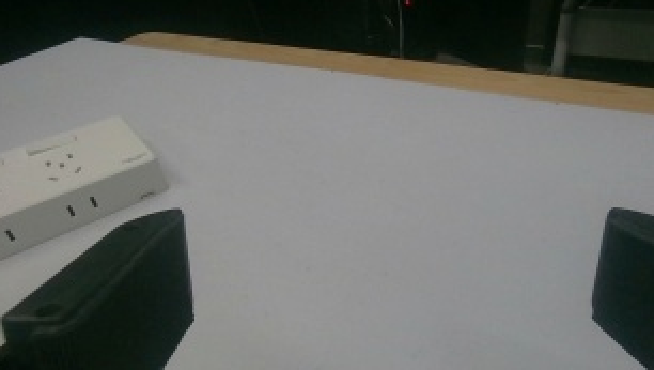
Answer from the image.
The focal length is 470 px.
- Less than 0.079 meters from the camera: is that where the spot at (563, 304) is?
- No.
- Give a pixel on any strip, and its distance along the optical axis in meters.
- (7, 208), 0.257 meters
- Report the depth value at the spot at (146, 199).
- Around 0.294 meters.
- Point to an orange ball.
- I don't see the orange ball anywhere in the frame.
